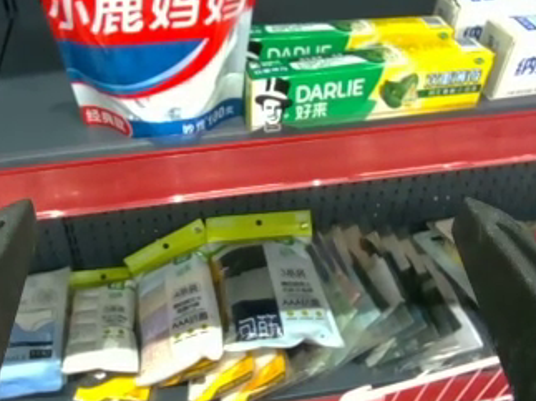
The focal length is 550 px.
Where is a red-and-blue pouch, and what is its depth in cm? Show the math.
Pixel: (145, 30)
Opposite edges: (55, 38), (246, 38)
Apparent size = 246 - 55 = 191 px
Physical size ≈ 13.1 cm
Depth = focal length * physical size / apparent size = 550 * 13.1 / 191 = 37.7 cm
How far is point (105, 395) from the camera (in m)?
0.722
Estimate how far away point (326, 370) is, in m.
0.732
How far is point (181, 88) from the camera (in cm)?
38.3
